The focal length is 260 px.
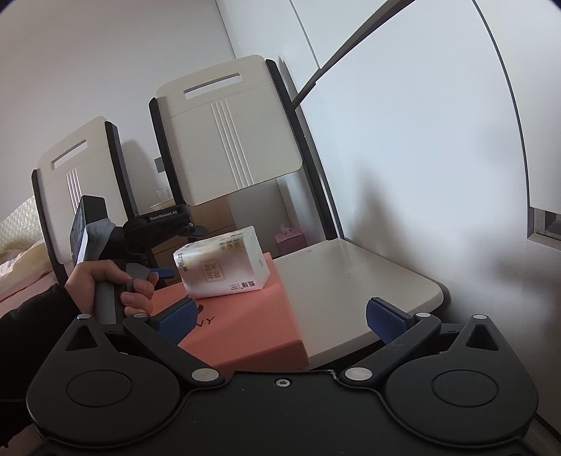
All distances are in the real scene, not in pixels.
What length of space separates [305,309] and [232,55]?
1.476 m

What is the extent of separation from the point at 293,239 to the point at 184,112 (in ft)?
2.592

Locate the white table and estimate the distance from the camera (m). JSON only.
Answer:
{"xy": [368, 281], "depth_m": 0.357}

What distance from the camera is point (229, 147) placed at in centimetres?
55.7

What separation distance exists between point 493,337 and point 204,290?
38.4 centimetres

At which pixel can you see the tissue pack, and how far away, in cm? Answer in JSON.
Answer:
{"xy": [221, 270], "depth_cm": 37.0}

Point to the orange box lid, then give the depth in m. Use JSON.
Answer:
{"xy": [245, 326], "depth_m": 0.284}

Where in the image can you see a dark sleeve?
(32,333)

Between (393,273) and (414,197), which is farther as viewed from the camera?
(393,273)

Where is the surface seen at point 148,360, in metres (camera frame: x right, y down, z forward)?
(-0.038, 0.034, 0.059)

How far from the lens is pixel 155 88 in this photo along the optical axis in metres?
1.190

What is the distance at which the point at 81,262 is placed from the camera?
213 mm

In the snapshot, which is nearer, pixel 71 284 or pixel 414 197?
pixel 71 284

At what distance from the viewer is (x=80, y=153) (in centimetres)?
50.2

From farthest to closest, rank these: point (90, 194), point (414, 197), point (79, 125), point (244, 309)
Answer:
1. point (79, 125)
2. point (90, 194)
3. point (244, 309)
4. point (414, 197)

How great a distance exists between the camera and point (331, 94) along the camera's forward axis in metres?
0.387

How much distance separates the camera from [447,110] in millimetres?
185

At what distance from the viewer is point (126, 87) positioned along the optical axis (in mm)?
1149

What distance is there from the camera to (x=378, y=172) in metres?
0.351

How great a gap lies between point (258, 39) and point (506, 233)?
85.1 centimetres

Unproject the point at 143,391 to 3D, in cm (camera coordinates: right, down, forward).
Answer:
(-3.3, 3.7, 4.7)
